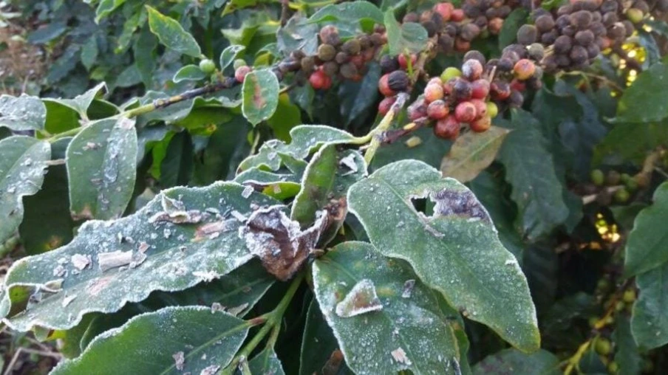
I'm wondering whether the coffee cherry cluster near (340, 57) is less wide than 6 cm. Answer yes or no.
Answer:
Yes.
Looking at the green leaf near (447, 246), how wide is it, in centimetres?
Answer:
Approx. 4.6 cm.
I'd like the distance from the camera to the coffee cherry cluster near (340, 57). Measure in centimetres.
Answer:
Approx. 68.5 cm.
